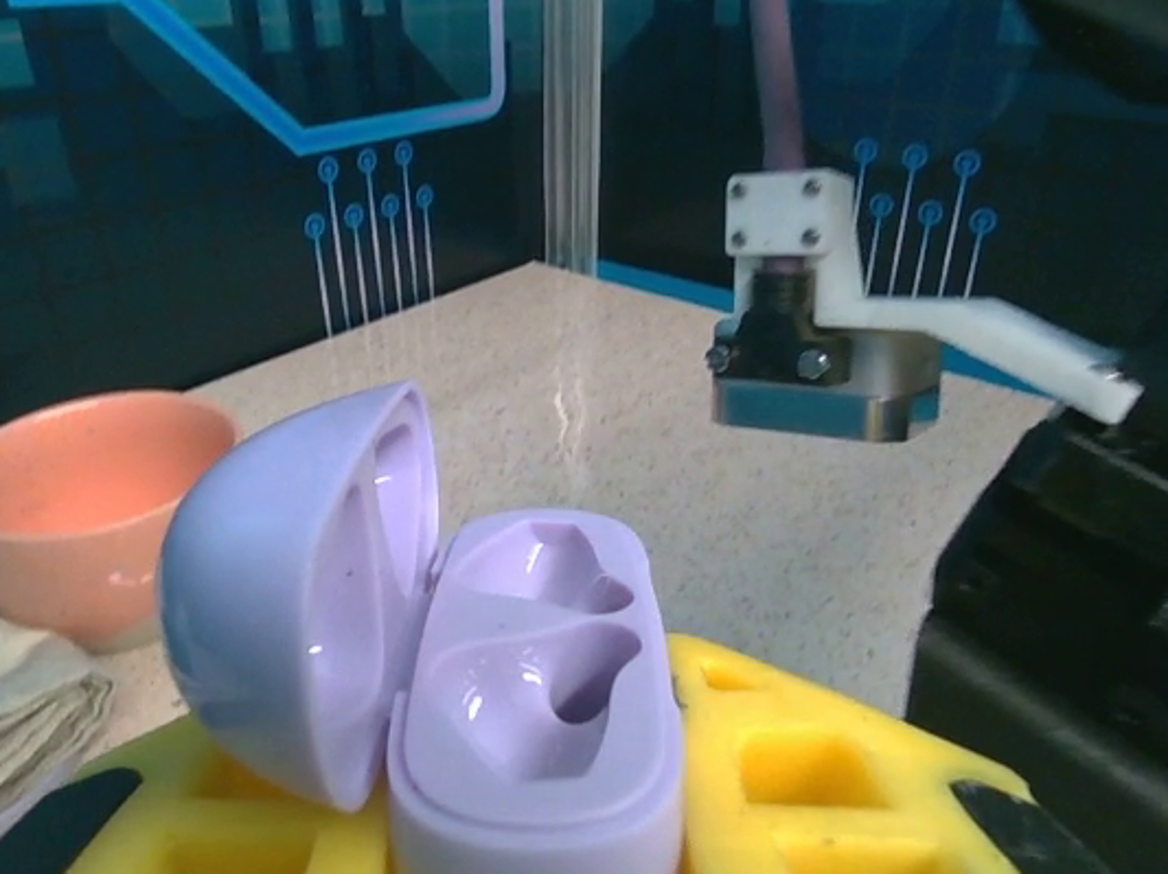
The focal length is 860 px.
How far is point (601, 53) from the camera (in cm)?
76.6
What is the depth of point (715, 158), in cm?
73.0
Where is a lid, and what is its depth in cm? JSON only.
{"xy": [303, 539], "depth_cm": 5.6}
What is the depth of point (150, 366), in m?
0.57
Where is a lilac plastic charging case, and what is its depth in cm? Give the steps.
Location: (494, 669)
Edge pixels: (217, 467), (680, 848)
Size in pixels = sqrt((680 - 217)^2 + (848 - 467)^2) = 600 px
Actual size ≈ 4.2 cm
Depth = focal length * actual size / size in pixels = 860 * 4.2 / 600 = 6.0 cm
